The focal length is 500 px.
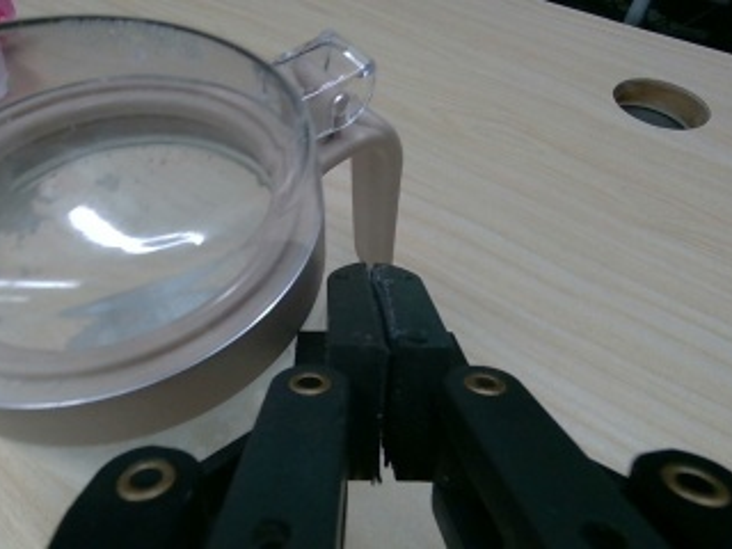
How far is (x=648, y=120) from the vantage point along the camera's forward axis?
0.938ft

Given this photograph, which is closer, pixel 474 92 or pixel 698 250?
pixel 698 250

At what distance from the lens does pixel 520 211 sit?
0.227m

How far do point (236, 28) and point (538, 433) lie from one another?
0.327 m

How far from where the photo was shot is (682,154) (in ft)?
0.860

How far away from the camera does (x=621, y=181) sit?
0.245 meters

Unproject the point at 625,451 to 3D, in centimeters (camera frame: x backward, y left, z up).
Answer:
(-16.3, -8.1, -5.6)

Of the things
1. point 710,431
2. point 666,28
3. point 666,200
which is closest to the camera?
point 710,431

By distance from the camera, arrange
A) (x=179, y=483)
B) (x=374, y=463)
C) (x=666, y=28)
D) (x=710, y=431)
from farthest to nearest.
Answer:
(x=666, y=28) → (x=710, y=431) → (x=374, y=463) → (x=179, y=483)

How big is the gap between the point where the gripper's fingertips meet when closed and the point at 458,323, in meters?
0.084

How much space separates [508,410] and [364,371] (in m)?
0.022

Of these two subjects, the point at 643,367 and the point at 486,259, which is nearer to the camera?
the point at 643,367

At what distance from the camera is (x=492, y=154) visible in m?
0.251

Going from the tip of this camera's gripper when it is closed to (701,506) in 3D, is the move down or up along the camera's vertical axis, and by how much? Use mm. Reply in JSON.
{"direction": "down", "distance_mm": 19}

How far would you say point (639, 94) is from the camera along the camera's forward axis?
0.300 m

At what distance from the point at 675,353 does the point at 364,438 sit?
0.512 ft

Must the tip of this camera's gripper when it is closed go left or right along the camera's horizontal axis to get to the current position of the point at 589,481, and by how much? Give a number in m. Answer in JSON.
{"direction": "right", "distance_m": 0.024}

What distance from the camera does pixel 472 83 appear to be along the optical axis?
0.291 metres

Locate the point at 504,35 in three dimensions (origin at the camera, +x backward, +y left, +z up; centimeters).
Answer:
(-32.9, -8.9, 15.5)

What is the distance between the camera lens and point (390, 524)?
14.4 centimetres

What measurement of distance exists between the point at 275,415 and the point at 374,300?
0.034 metres

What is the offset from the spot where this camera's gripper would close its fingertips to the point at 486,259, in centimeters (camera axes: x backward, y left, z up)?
(-9.6, -4.9, 1.3)

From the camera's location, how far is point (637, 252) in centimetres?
21.7

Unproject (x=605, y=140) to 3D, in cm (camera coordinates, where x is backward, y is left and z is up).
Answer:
(-26.5, -12.2, 6.9)

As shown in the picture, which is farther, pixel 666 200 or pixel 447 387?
pixel 666 200

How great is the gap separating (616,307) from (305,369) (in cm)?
16.3

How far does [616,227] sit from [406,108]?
121mm
